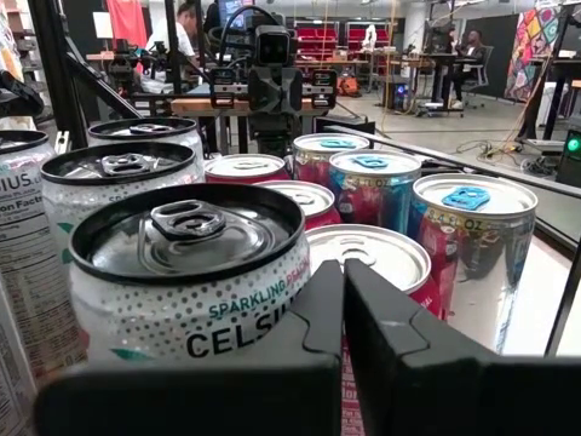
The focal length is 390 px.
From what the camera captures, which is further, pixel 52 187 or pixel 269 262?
pixel 52 187

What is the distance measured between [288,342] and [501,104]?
6.08 meters

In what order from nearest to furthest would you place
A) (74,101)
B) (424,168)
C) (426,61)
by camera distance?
(424,168), (74,101), (426,61)

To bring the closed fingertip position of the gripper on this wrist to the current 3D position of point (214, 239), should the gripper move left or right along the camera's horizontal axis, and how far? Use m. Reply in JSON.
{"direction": "left", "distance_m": 0.033}

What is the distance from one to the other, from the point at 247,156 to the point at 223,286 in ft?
0.64

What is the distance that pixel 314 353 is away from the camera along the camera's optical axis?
62 millimetres

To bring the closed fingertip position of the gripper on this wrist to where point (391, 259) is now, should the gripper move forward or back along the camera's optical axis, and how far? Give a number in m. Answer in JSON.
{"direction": "forward", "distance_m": 0.037}

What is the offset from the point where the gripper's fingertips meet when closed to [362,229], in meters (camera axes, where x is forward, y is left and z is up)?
(0.057, -0.017, 0.014)

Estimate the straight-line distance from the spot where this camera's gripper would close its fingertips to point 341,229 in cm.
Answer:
6.0

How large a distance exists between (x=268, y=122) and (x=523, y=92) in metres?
5.10

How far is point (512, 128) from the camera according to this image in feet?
15.85

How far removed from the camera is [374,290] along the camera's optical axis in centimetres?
8.9

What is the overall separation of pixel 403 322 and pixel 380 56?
5.73m

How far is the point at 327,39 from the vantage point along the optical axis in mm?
5181

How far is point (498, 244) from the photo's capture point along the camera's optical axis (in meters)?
0.16

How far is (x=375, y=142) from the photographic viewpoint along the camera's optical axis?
0.905ft

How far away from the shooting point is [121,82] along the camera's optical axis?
2.81 meters

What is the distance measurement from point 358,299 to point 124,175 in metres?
0.10

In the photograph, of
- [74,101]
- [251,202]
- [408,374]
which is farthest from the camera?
[74,101]

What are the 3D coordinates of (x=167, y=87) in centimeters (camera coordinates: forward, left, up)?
(283.9, 87.4, 92.6)

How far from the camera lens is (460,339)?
0.221ft

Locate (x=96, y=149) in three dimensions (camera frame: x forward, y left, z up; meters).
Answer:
(0.171, 0.083, 0.029)

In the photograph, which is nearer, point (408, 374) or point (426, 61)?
point (408, 374)

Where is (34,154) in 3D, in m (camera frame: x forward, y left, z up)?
(0.183, 0.117, 0.029)

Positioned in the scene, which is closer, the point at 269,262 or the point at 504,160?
the point at 269,262

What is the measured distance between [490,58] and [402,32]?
3.985 feet

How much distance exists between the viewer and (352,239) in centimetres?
15.9
